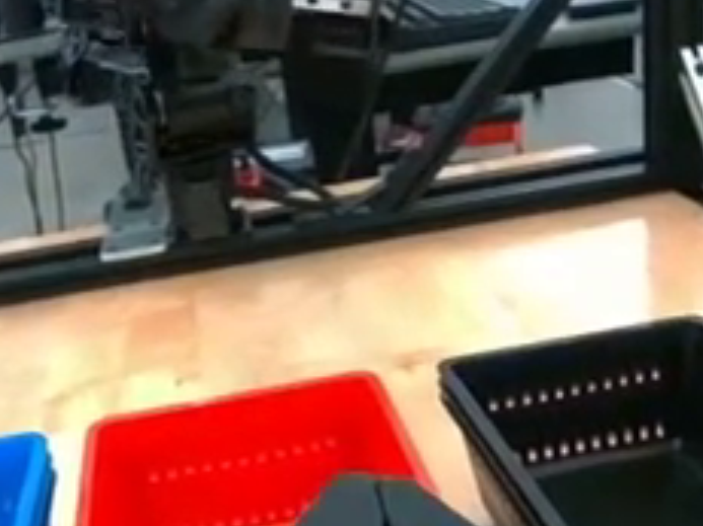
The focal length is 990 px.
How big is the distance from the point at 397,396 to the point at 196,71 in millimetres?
302

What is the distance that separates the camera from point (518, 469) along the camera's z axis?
1.029ft

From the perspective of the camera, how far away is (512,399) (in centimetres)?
39.6

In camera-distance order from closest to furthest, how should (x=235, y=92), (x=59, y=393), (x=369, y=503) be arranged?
1. (x=369, y=503)
2. (x=59, y=393)
3. (x=235, y=92)

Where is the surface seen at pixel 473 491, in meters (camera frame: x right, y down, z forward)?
(0.052, 0.099, 0.422)

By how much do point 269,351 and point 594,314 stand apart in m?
0.191

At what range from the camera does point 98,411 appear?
536 mm

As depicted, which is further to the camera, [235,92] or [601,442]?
[235,92]

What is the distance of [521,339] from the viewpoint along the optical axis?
563mm

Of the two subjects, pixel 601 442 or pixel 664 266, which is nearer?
pixel 601 442

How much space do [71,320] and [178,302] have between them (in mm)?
76

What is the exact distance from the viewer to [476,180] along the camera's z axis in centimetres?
81.7

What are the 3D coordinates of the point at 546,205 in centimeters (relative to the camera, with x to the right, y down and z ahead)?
(14.7, -4.3, 77.7)

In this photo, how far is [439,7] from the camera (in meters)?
1.223

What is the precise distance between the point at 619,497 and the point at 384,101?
0.846 metres

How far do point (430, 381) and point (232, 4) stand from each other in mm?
223

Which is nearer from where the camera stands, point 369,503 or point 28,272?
point 369,503

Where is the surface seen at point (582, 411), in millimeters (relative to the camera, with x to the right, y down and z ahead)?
(93, 61, 402)

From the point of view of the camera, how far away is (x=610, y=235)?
0.708m

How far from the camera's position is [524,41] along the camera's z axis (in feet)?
2.410

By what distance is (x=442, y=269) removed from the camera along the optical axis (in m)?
0.688

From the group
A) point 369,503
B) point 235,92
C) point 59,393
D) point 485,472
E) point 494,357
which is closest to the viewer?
point 369,503

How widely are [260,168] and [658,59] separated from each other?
0.309m
